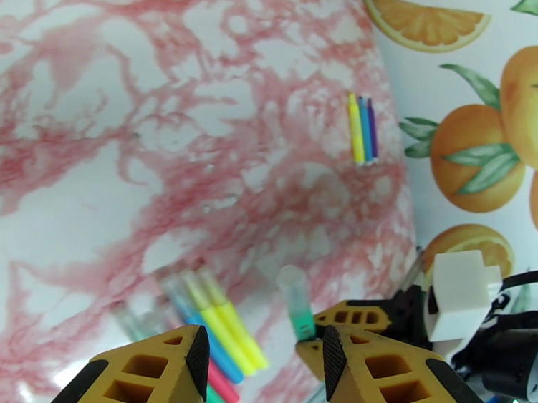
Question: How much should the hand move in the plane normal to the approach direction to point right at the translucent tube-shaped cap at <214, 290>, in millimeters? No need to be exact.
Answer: To line the gripper up with the translucent tube-shaped cap at <214, 290> in its own frame, it should move 45 mm to the left and 102 mm down.

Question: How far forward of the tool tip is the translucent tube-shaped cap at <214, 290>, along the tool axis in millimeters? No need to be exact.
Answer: 119 mm forward.

